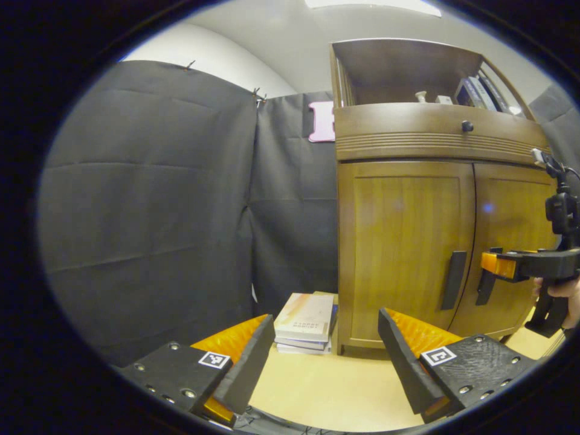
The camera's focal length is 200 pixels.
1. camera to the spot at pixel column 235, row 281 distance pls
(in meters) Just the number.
0.901
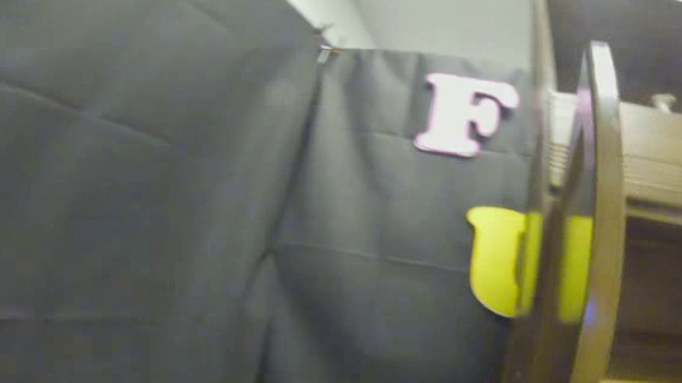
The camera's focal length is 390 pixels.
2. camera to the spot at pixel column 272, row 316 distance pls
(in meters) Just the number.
0.914
